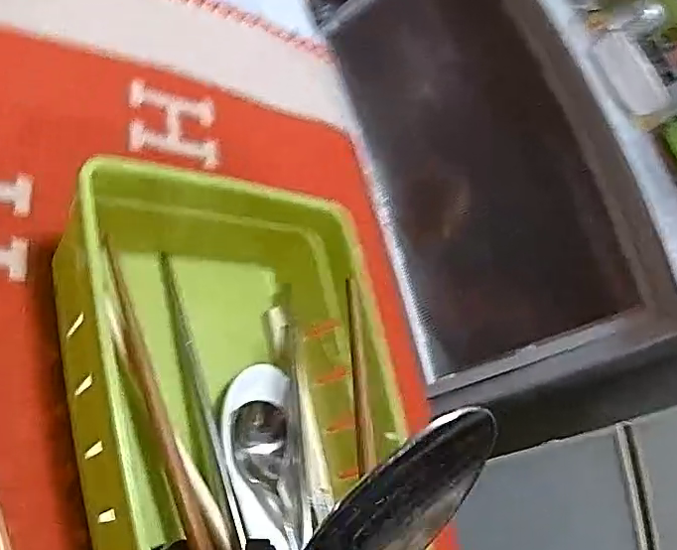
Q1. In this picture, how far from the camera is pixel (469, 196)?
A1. About 69.9 cm.

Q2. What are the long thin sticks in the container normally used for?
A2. Picking up food

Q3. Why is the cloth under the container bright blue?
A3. It isn't blue; it's red.

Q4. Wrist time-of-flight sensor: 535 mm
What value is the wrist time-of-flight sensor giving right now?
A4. 535 mm

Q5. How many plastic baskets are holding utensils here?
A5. There is one basket holding utensils.

